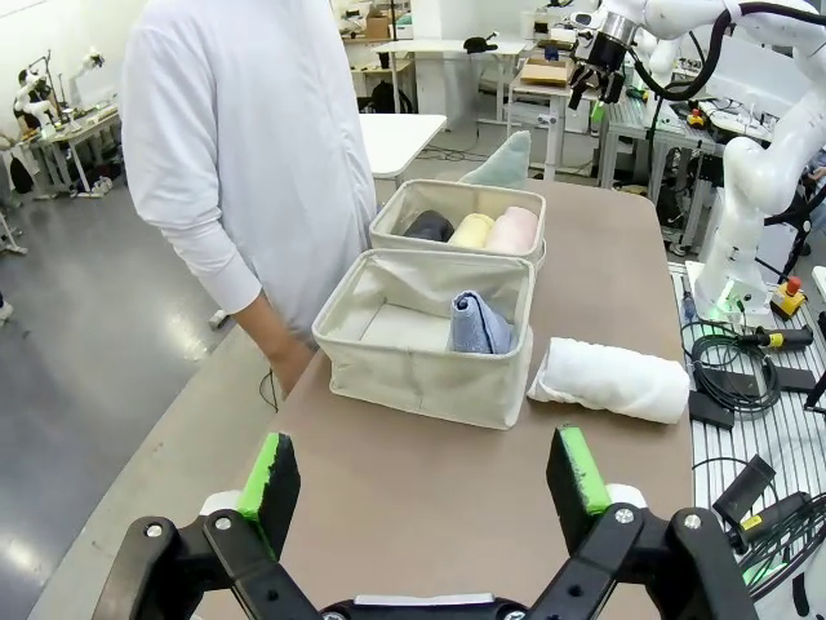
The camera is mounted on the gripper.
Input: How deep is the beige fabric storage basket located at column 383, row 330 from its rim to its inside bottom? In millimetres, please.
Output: 124
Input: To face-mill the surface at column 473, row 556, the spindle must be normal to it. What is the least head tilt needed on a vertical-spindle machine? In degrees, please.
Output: 0
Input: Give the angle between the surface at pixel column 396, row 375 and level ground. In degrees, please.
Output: 87
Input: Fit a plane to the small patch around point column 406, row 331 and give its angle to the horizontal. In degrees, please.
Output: 1
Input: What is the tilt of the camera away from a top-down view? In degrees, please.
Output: 49
